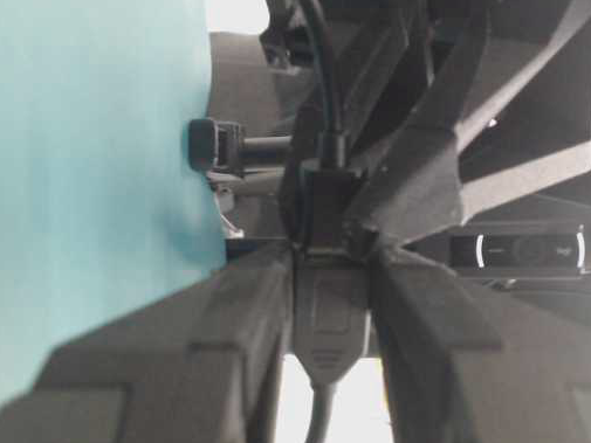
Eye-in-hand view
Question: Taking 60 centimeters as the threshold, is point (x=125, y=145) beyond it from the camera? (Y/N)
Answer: N

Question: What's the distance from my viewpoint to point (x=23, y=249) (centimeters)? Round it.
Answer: Approximately 35 centimeters.

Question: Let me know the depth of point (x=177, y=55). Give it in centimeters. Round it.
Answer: Estimated at 51 centimeters.

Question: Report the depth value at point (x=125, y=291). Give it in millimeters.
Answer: That's 440 millimeters.

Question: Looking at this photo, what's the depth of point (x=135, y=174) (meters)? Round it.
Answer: Approximately 0.45 meters.

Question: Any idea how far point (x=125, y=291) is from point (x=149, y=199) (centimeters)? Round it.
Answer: That's roughly 6 centimeters.

